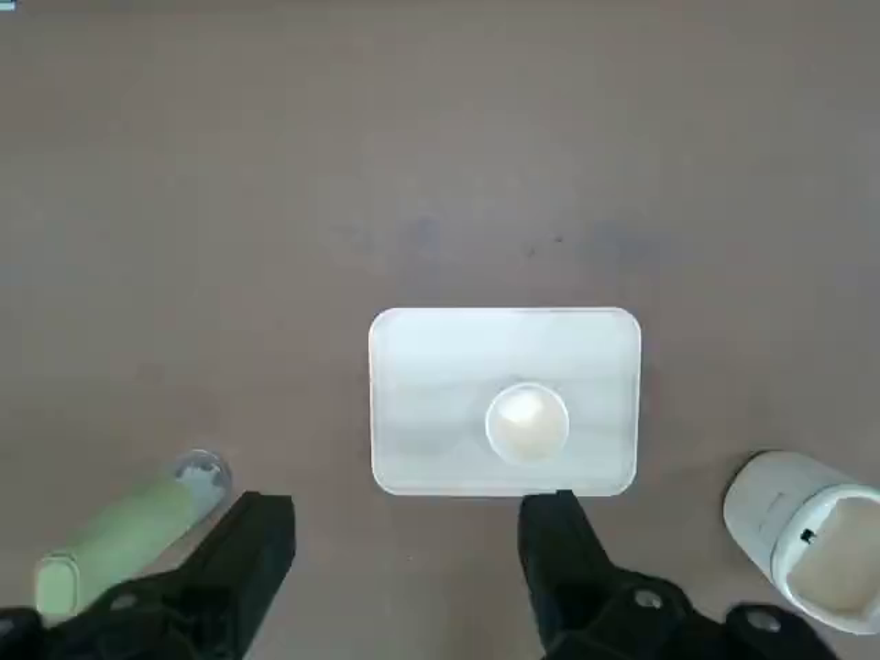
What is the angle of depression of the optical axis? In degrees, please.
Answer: 84 deg.
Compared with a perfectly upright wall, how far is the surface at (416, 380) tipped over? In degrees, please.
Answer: 90 deg.
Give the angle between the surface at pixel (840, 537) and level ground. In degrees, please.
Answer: 11 deg.
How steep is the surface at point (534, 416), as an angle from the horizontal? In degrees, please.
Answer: 1 deg.
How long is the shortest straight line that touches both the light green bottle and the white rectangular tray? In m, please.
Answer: 0.176 m.
